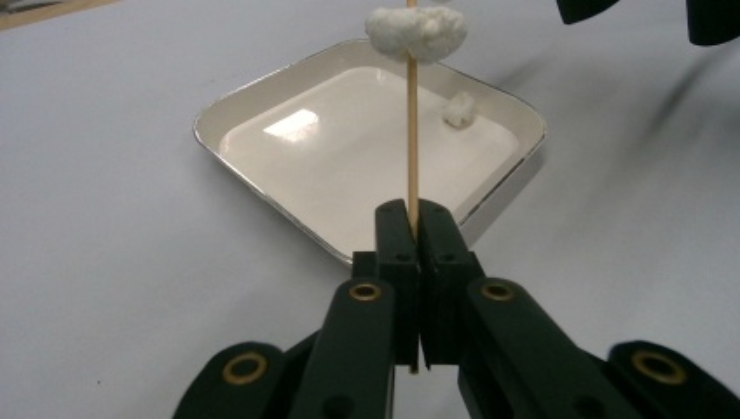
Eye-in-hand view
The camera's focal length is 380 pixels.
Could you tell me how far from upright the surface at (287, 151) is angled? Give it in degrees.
about 89°
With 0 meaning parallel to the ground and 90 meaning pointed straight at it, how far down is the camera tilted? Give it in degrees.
about 48°
